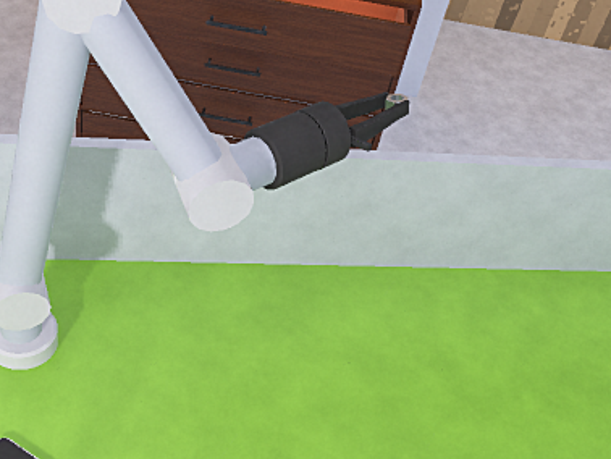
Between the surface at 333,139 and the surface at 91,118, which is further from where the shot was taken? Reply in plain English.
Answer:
When the surface at 91,118 and the surface at 333,139 are compared by camera distance, the farther is the surface at 91,118.
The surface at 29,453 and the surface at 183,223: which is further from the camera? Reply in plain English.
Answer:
Comparing the surface at 29,453 with the surface at 183,223, the object at greater depth is the surface at 183,223.
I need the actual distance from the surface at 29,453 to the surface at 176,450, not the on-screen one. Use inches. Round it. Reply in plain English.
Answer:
The actual distance between the surface at 29,453 and the surface at 176,450 is close to 7 in.
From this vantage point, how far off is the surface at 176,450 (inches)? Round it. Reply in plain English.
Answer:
In camera coordinates, the surface at 176,450 has a depth of 41 in.
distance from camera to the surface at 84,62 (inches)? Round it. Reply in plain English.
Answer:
In camera coordinates, the surface at 84,62 has a depth of 33 in.
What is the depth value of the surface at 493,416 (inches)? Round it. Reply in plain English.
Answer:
As far as I can tell, the surface at 493,416 is 47 in from the camera.
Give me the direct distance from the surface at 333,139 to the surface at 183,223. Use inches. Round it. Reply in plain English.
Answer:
The distance of the surface at 333,139 from the surface at 183,223 is about 14 in.
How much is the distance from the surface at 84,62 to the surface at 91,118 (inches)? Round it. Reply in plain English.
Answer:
A straight line from the surface at 84,62 to the surface at 91,118 would be 65 in long.
